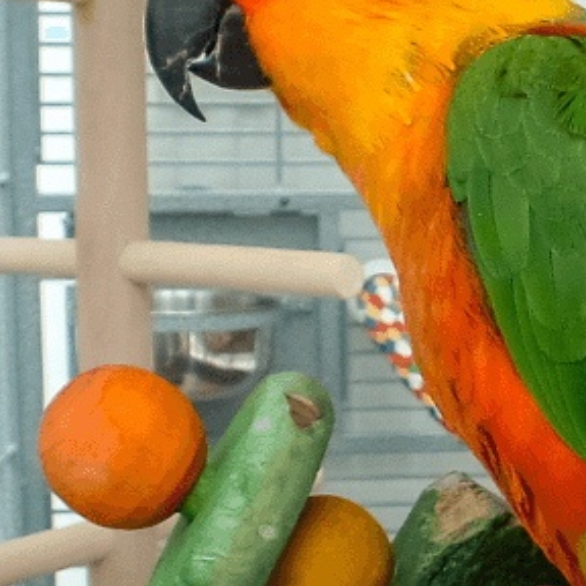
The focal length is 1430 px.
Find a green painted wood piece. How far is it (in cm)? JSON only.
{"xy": [232, 525], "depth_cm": 29.2}
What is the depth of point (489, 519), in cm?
33.4
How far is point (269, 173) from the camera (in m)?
0.801
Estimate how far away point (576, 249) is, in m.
0.289
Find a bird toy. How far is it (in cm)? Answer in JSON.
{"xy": [218, 505], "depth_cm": 29.5}
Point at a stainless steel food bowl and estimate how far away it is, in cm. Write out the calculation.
Pixel: (212, 342)
Edges: (155, 326), (269, 357)
Size in pixels = √((269 − 155)² + (357 − 326)²) = 118 px
Actual size ≈ 5.9 cm
Distance = focal length × actual size / size in pixels = 1430 × 5.9 / 118 = 71.5 cm
